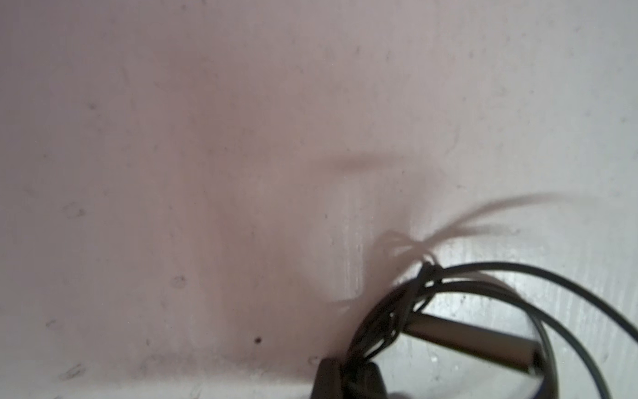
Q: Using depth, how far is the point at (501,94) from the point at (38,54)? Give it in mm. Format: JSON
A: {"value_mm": 106}
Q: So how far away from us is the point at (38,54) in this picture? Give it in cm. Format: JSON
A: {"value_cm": 7.5}
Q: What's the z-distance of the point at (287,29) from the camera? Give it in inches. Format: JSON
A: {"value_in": 2.8}
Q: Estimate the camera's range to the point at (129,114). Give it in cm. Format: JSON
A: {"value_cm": 7.8}
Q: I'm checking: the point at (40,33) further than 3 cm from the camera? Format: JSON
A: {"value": true}
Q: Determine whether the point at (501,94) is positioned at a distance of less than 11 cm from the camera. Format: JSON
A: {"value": true}
